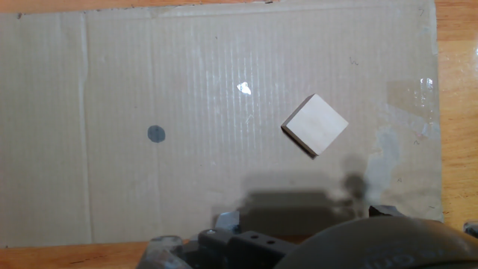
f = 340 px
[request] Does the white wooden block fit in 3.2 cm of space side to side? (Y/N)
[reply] N
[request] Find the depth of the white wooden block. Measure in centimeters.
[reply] 36.9 cm
